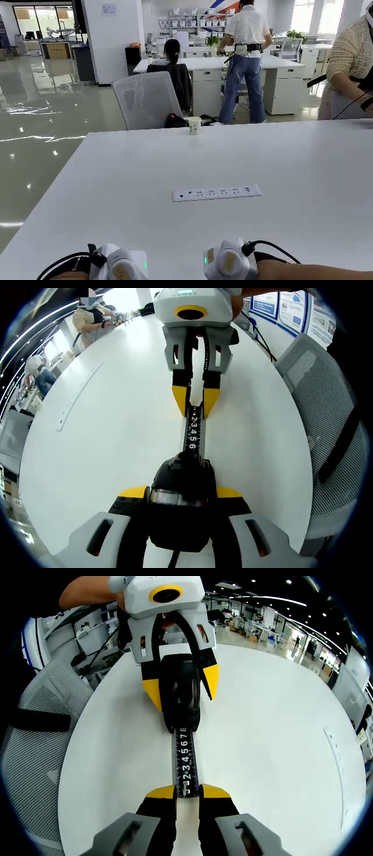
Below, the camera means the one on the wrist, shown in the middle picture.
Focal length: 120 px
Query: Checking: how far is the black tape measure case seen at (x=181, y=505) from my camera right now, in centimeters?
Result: 6.6 centimeters.
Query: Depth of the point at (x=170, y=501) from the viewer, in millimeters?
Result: 67 millimeters.
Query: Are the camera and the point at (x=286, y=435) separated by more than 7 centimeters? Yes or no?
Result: Yes.
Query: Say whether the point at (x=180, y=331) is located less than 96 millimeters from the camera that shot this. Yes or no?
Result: No.
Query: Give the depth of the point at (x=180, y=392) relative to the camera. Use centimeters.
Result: 16.5 centimeters.
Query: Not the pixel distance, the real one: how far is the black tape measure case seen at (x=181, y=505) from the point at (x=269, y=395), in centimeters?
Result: 25.1 centimeters.
